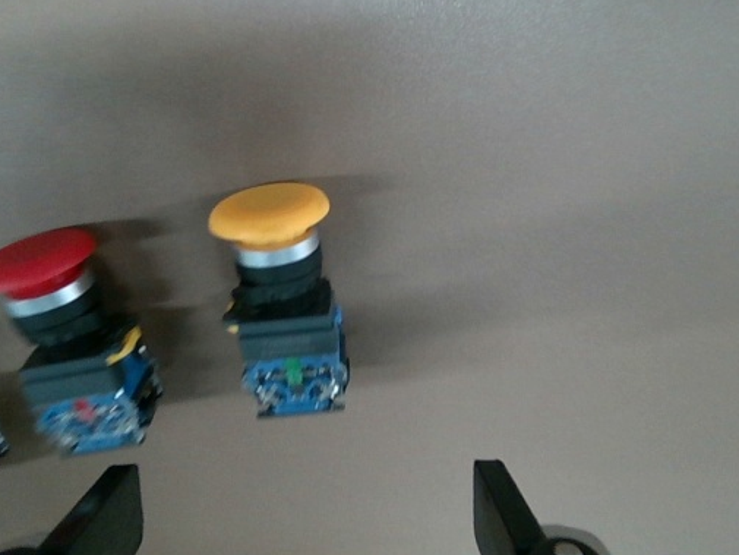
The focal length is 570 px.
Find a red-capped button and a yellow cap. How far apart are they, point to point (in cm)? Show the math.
Red-capped button: at (40, 264), depth ≈ 18.6 cm
Yellow cap: at (274, 215), depth ≈ 18.2 cm
Gap in the image plane ≈ 8.0 cm
Depth gap = 18.6 − 18.2 = 0.4 cm
Total distance = √(gap in the image plane² + depth gap²) = √(8.0² + 0.4²) = 8.0 cm
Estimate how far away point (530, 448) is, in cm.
25.1
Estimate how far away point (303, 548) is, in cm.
27.2
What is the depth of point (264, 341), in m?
0.195
